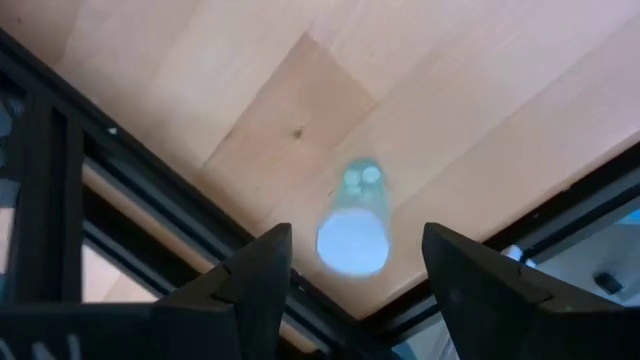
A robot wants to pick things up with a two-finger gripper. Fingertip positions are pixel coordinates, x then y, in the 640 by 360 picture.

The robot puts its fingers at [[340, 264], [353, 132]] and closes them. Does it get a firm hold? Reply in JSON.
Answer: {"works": true}

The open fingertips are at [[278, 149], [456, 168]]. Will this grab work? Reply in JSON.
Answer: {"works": false, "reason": "slips"}

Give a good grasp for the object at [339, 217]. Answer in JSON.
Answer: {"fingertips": [[305, 198], [415, 216]]}

